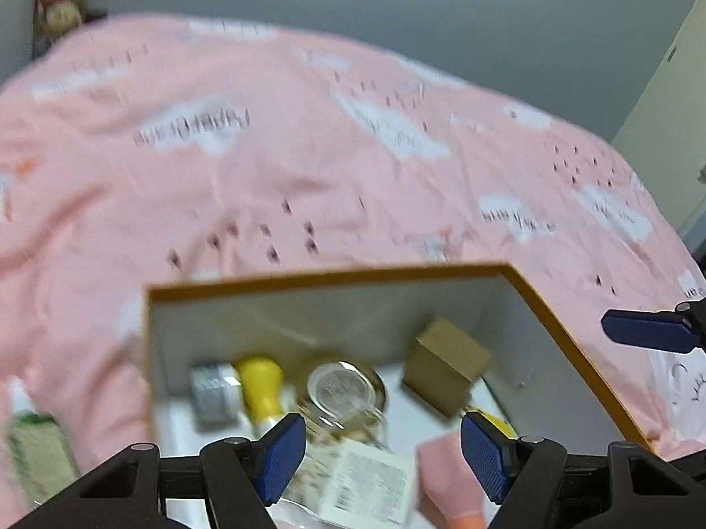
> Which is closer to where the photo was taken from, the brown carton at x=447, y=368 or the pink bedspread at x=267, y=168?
the brown carton
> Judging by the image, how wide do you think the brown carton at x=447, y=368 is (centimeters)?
5.9cm
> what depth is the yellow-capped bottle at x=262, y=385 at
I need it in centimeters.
31.0cm
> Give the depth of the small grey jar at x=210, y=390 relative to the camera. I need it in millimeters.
285mm
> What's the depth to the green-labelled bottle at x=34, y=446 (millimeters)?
209mm
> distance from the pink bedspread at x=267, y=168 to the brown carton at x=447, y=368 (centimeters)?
33.2cm
